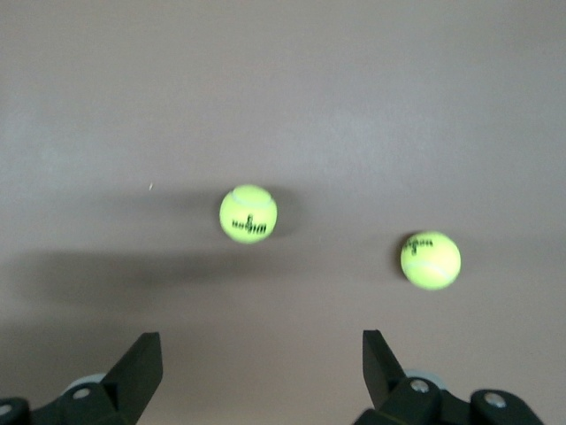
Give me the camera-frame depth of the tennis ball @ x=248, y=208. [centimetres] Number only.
38.9
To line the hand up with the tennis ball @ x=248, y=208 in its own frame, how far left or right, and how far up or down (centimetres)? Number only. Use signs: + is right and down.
(-2.8, -3.9)
